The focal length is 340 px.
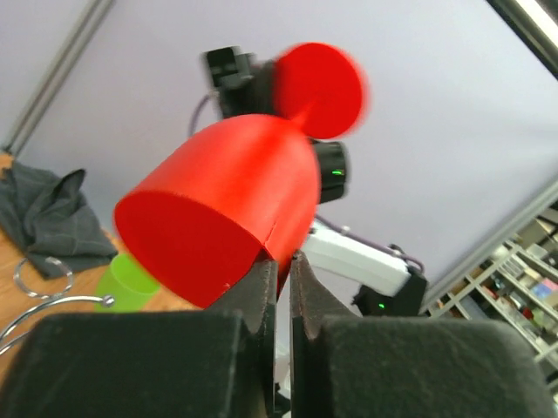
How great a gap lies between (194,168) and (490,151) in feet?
2.756

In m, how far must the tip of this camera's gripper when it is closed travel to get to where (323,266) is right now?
0.326

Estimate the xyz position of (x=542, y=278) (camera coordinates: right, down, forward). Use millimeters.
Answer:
(3162, 811, 4116)

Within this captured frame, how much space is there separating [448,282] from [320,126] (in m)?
0.748

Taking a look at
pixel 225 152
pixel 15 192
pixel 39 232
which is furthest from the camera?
pixel 15 192

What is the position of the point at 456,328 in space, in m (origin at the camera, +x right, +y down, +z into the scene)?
(0.017, 0.012, 0.034)

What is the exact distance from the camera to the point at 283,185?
138 mm

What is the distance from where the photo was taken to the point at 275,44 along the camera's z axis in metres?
0.738

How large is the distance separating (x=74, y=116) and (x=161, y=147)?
0.712 ft

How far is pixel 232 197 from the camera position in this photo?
4.59 inches

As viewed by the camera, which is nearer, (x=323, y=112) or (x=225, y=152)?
(x=225, y=152)

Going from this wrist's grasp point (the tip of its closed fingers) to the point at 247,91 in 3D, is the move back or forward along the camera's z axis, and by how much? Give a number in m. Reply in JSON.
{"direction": "forward", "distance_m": 0.152}

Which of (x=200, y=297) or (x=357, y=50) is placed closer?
(x=200, y=297)

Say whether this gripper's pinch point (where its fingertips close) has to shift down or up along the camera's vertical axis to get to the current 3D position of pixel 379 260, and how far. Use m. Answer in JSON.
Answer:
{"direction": "down", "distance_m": 0.050}

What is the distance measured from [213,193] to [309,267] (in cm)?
4.1

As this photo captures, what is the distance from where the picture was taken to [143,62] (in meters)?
0.759

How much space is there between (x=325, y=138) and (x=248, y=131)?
5.11 inches

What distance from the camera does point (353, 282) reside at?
2.934 ft

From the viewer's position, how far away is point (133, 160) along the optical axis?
826 mm

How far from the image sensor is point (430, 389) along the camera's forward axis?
3.0 centimetres

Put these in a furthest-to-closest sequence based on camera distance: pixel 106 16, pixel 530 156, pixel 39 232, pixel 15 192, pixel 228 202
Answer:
pixel 530 156 → pixel 106 16 → pixel 15 192 → pixel 39 232 → pixel 228 202

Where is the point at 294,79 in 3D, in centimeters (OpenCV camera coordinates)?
(0.7, -10.0, 25.6)

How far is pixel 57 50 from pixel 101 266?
1.574ft

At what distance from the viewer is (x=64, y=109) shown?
2.610 ft

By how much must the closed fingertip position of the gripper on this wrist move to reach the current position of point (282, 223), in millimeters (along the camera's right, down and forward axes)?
(0, -14, -20)

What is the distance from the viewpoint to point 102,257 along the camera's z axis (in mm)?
721
